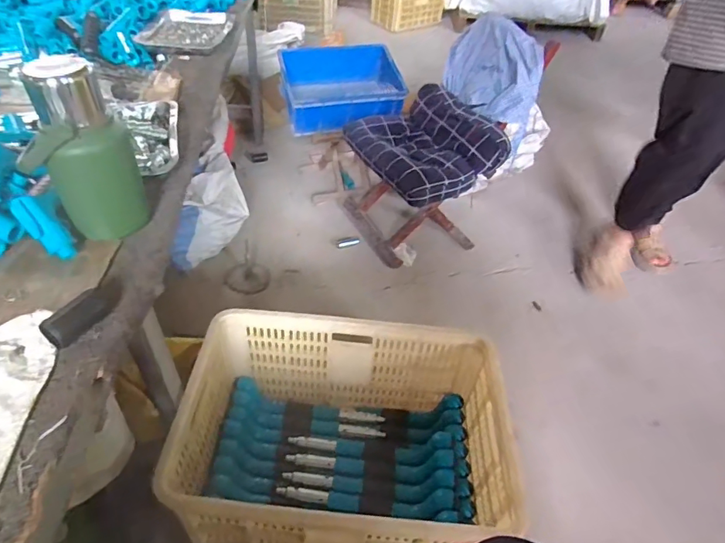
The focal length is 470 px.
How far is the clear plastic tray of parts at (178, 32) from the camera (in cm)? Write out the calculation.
Edges: (139, 32), (229, 32)
Physical size ~ 21.4 cm
Size in pixels = 229 - 139 = 90 px
Depth = focal length * physical size / size in pixels = 470 * 21.4 / 90 = 111.8 cm
